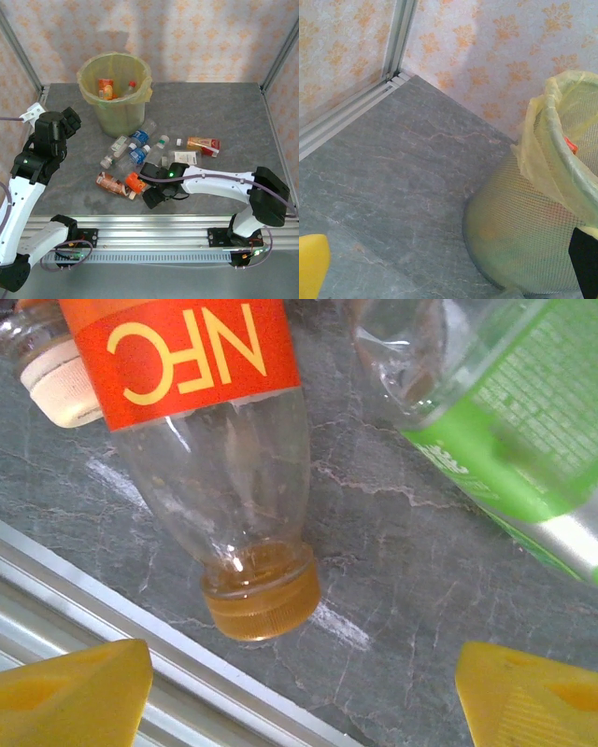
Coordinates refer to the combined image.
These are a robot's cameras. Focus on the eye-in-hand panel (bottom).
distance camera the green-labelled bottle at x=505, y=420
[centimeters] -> 8.5 centimeters.
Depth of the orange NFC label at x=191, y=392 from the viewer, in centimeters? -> 8.4 centimeters.
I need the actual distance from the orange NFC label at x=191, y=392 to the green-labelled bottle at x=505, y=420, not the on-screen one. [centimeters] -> 7.4 centimeters.
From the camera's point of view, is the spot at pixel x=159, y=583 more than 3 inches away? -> Yes.
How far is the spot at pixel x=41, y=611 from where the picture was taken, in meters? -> 0.162 meters.
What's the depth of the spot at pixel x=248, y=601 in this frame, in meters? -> 0.113 meters.
